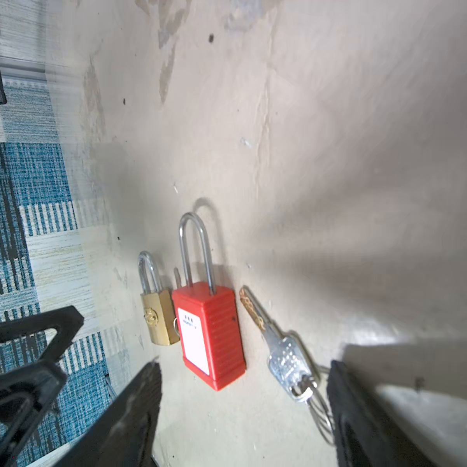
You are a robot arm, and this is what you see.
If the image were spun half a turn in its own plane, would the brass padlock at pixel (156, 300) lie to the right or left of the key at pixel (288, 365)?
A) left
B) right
B)
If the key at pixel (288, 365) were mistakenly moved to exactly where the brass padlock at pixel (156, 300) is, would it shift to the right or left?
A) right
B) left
B)
